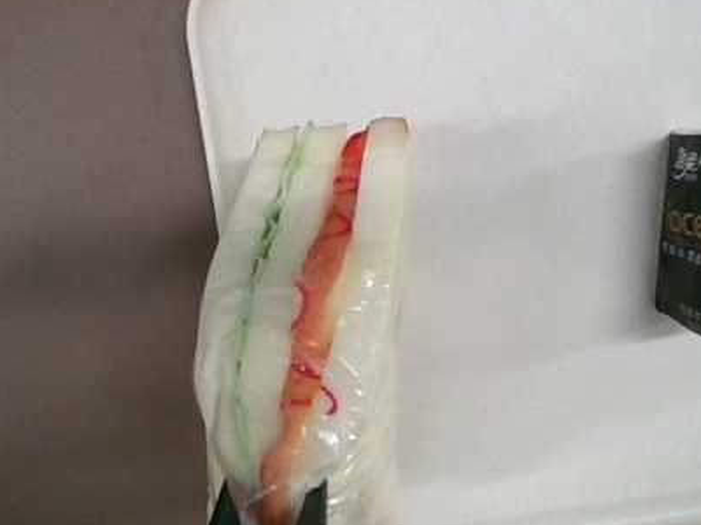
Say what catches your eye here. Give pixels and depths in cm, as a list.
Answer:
- sandwich (305,310): 14.9 cm

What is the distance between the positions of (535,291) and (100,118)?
18.6cm

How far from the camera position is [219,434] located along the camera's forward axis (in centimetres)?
14.1

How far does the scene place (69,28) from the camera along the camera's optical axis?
257mm

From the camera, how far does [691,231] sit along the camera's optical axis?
24.2cm

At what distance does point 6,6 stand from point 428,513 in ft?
0.874

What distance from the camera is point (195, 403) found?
0.286 meters

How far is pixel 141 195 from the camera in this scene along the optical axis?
0.884 ft

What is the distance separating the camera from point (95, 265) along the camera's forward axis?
275 mm

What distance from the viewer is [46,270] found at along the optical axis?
0.275 m

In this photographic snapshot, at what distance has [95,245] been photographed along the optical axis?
10.75 inches

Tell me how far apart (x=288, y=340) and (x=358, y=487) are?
0.110 feet

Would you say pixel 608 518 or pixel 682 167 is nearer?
pixel 682 167

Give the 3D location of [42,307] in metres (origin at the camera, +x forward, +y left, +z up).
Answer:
(0.278, 0.124, -0.018)

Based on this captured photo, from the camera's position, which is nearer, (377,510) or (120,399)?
(377,510)

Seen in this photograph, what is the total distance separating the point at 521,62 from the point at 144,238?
0.538ft

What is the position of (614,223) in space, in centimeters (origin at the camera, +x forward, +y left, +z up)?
(27.2, -10.7, 1.6)

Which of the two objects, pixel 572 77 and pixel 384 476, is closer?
pixel 384 476
